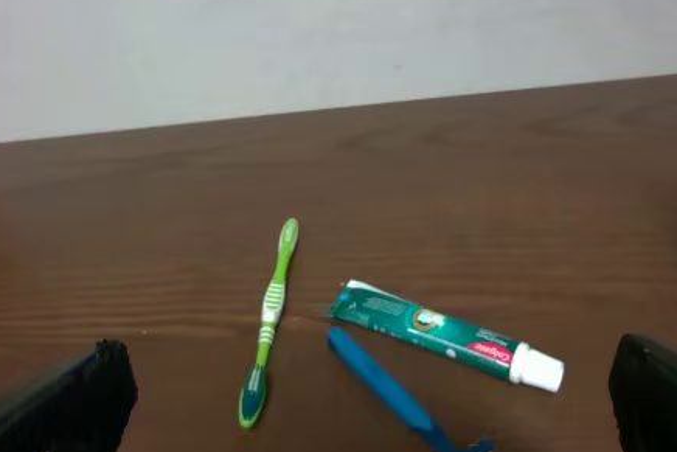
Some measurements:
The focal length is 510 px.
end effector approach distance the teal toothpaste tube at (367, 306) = 179 mm
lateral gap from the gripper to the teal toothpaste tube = right: 5 mm
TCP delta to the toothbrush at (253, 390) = left: 57 mm / down: 150 mm / forward: 126 mm
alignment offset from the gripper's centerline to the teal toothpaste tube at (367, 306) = right: 5 mm / down: 136 mm
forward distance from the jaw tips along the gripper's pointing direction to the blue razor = 139 mm
